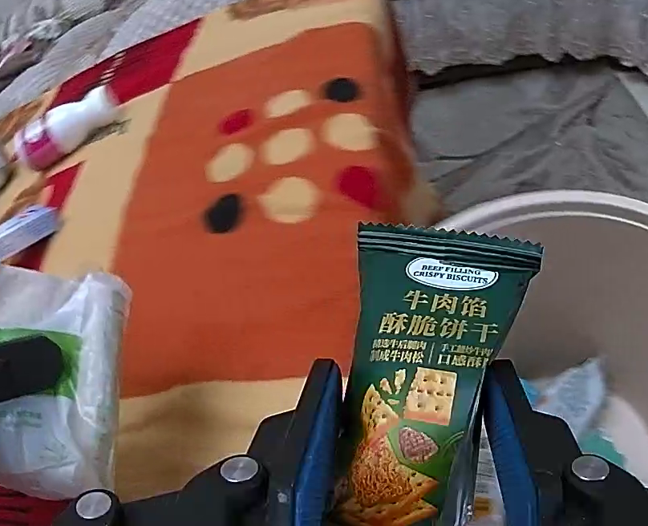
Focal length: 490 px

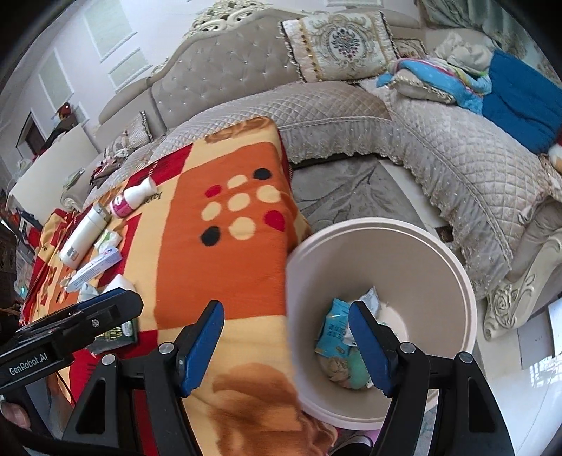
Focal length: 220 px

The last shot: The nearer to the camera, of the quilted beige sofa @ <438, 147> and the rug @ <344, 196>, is the quilted beige sofa.
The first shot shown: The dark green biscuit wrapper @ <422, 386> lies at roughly 4.0in from the camera.
